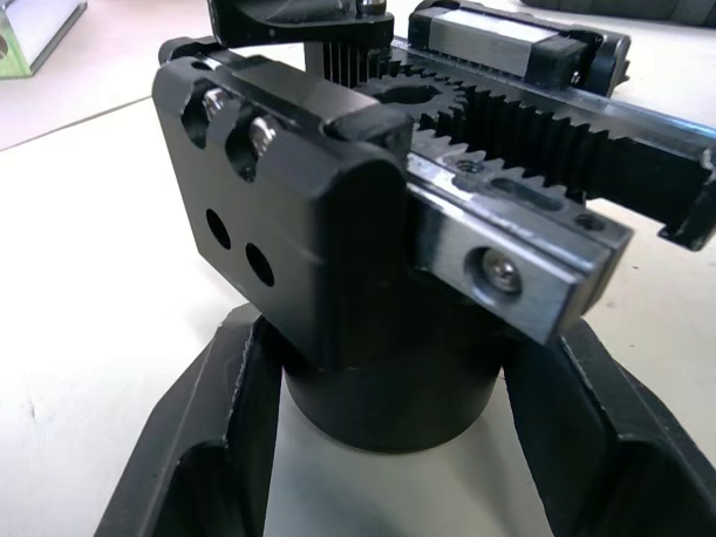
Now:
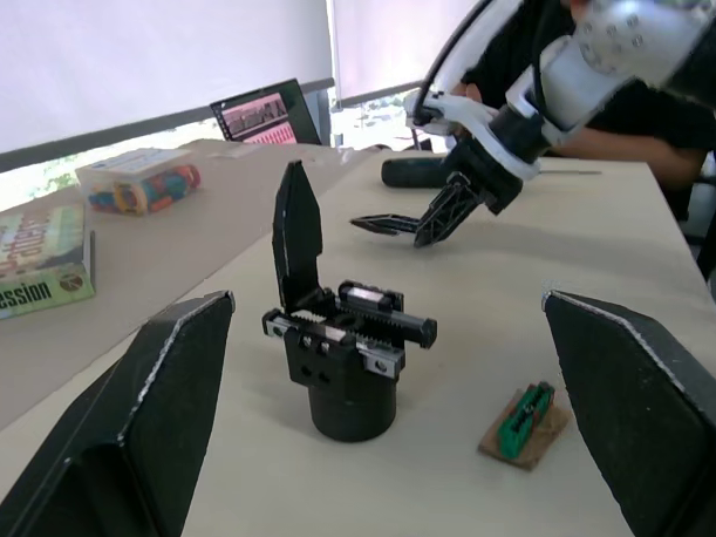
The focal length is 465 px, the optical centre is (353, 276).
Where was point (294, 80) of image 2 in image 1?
out of view
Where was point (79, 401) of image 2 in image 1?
on the gripper
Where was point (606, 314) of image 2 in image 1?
on the gripper
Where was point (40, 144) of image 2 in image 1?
out of view
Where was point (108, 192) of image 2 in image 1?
out of view
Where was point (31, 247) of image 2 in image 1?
out of view
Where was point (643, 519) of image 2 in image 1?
on the gripper
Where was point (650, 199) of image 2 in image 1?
out of view
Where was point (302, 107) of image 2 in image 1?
out of view
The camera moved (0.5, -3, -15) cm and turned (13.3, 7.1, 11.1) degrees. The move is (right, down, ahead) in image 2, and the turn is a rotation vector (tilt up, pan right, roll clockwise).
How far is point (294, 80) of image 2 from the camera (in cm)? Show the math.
Match in image 1: out of view, so can't triangulate
Depth by eye ≈ 118.2 cm
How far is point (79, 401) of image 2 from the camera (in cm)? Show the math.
Match in image 1: it moves with the camera, so can't triangulate
Depth by eye ≈ 6.4 cm
